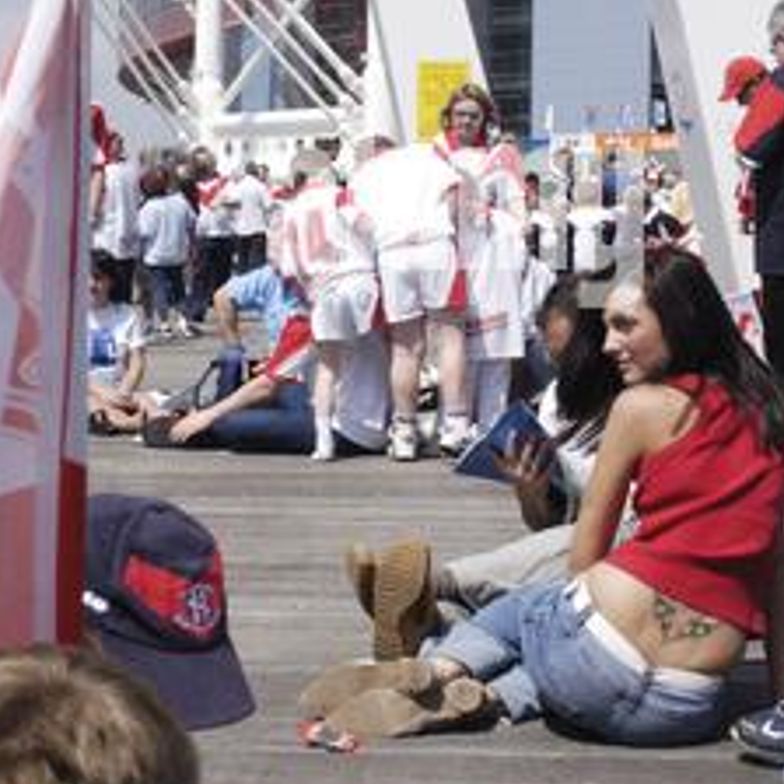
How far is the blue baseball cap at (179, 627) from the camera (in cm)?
304.3
